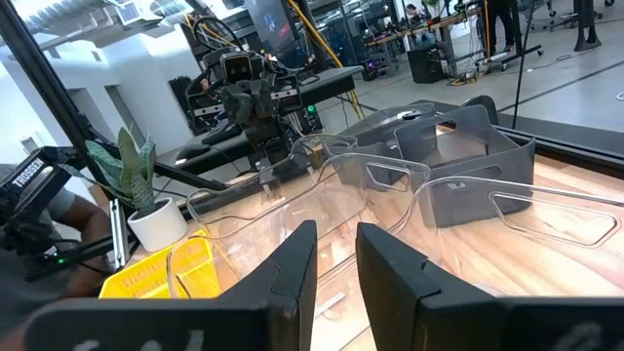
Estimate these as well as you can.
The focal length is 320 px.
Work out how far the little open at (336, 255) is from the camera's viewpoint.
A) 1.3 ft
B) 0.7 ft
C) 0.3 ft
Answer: A)
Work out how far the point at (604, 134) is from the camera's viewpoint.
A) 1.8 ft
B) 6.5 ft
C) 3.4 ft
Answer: B)
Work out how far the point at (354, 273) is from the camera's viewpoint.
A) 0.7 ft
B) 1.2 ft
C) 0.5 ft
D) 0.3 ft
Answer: B)
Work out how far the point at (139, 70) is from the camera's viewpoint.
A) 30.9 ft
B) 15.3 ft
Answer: B)
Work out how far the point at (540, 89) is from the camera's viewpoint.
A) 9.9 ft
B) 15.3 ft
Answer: A)
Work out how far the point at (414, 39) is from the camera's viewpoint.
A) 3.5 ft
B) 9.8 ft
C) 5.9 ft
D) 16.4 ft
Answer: D)
